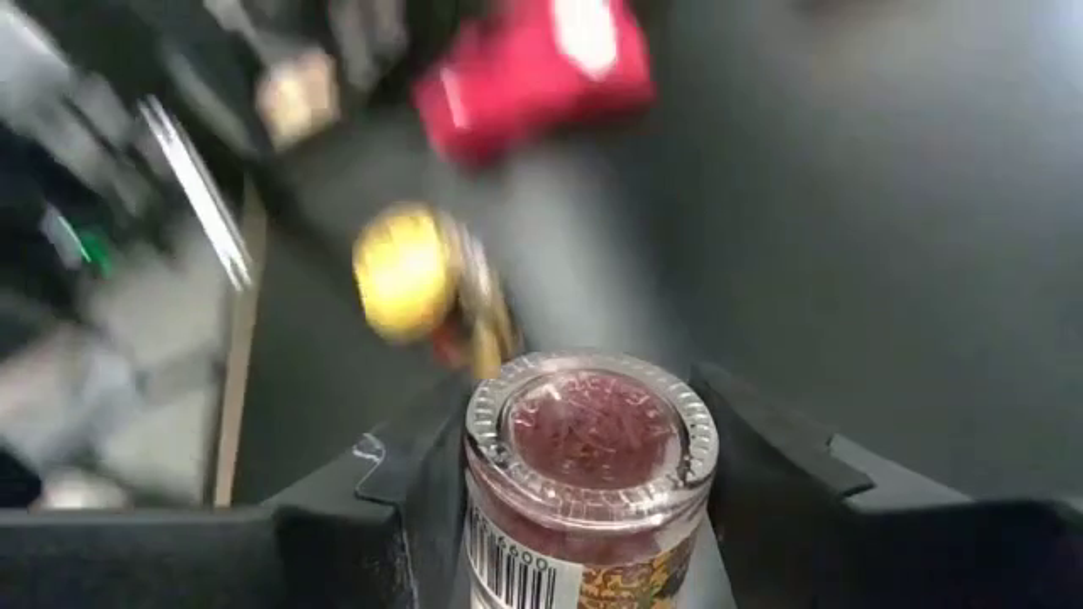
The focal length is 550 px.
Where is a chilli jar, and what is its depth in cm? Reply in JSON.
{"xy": [593, 433], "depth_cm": 8.8}
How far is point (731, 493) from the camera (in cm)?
8.3
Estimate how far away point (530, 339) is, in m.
0.361
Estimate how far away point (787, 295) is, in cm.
31.0
